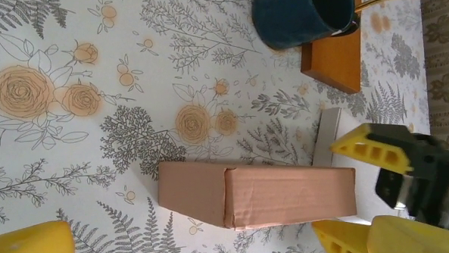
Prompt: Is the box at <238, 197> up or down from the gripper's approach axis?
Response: Down.

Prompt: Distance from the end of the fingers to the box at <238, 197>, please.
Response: About 9.8cm.

